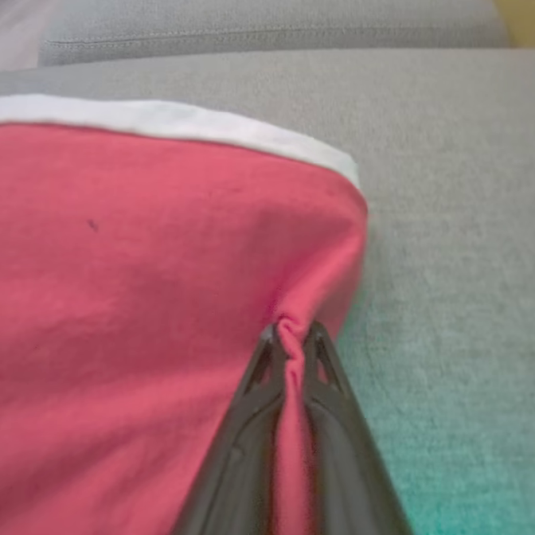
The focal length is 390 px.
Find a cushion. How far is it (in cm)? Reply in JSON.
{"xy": [119, 21], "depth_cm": 41.6}
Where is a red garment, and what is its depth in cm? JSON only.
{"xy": [21, 332], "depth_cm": 8.4}
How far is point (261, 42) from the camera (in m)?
0.414
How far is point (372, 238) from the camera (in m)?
0.145
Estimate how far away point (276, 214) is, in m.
0.102
